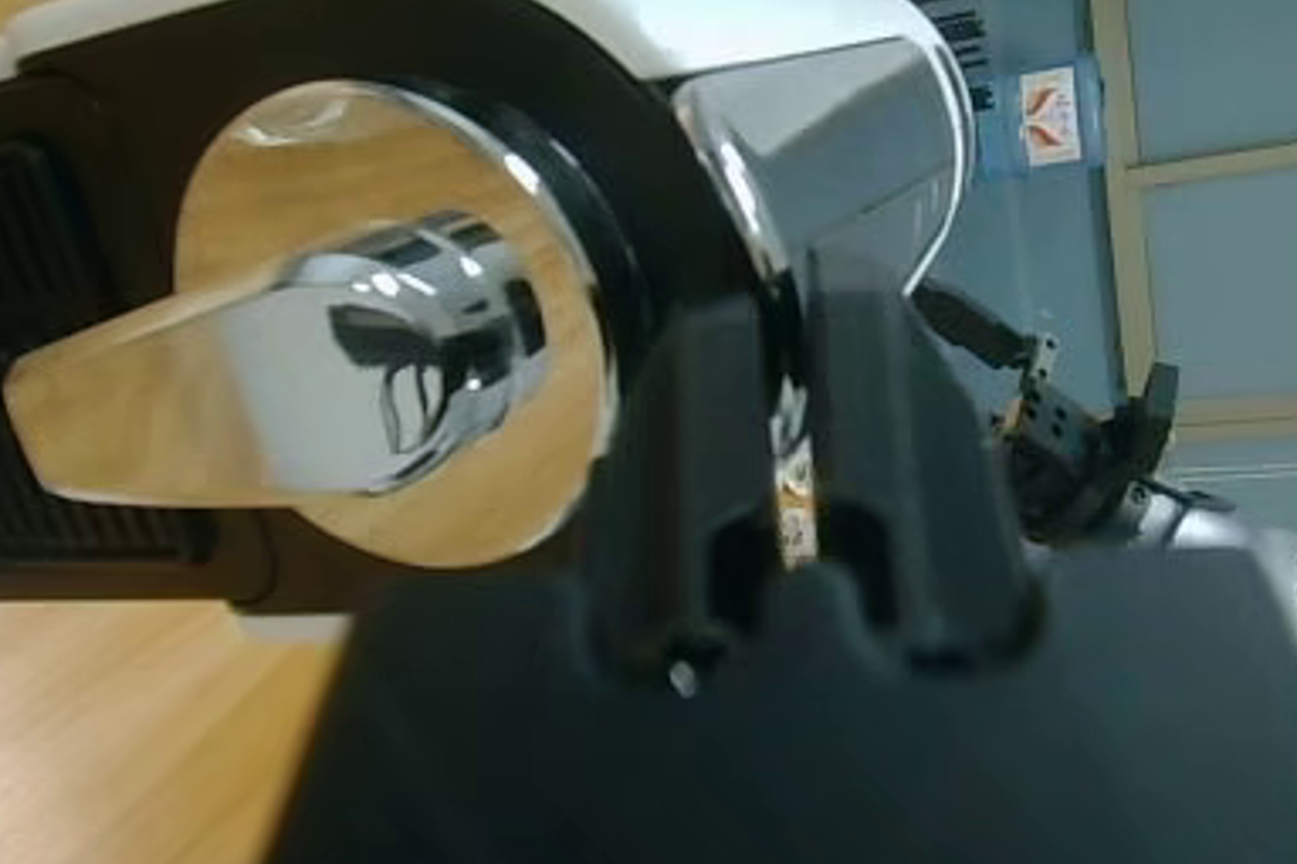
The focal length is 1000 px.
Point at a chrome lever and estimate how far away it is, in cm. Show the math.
Pixel: (326, 367)
Opposite edges: (41, 478), (537, 306)
Size in pixels = sqrt((537 - 41)^2 + (478 - 306)^2) = 525 px
Actual size ≈ 6.0 cm
Depth = focal length * actual size / size in pixels = 1000 * 6.0 / 525 = 11.4 cm
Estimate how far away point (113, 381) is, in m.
0.113
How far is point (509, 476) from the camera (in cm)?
13.1
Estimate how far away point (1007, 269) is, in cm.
256.2
